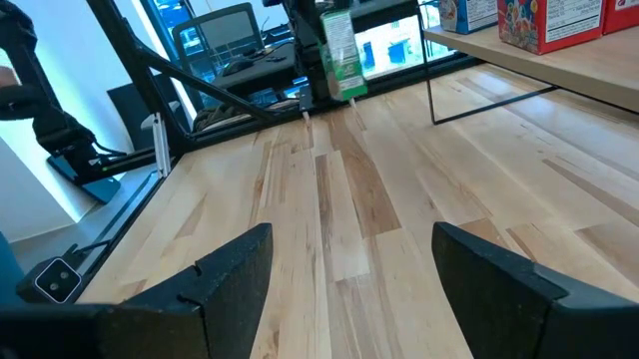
Which way, and how far, should the hand shift sideways to be centered on the red box at pixel (615, 19)?
Answer:
right by 19.8 cm
What's the remaining forward stroke to the red box at pixel (615, 19)?
Answer:
16.2 cm
In the image, to point at the red box at pixel (615, 19), up or down for the end effector?
Answer:
up
